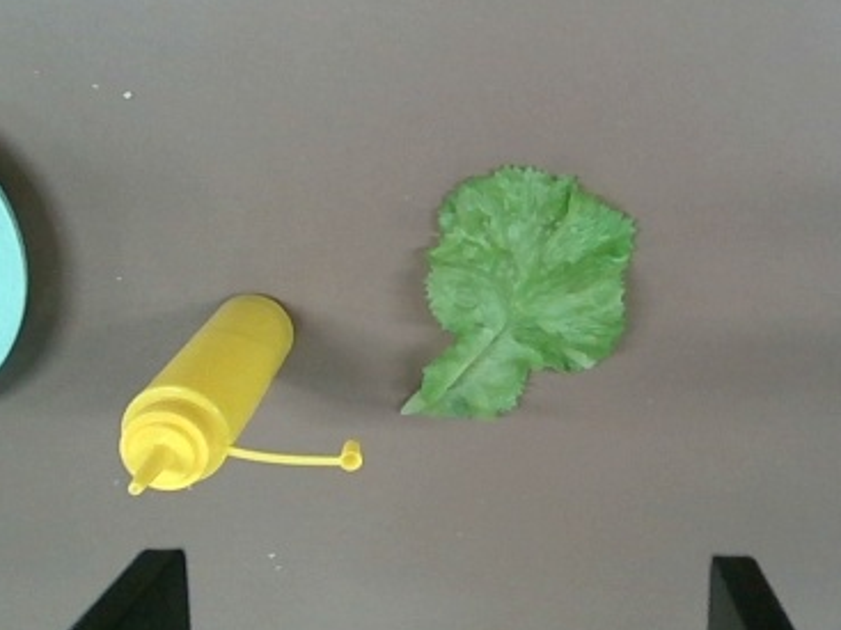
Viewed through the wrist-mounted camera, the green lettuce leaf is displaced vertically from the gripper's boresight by 1.6 centimetres up.
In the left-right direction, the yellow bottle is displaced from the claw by 12.8 centimetres to the left.
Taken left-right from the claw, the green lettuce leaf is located 2.0 centimetres to the right.
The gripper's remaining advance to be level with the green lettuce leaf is 33.5 centimetres.
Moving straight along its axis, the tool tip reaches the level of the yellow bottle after 21.2 centimetres.
